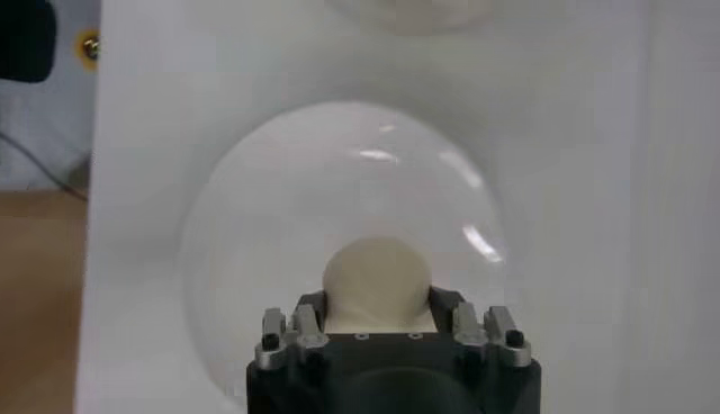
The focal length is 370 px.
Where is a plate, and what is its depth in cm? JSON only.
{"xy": [280, 201], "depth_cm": 34.3}
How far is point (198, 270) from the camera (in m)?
0.319
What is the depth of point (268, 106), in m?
0.345
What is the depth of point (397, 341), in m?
0.161
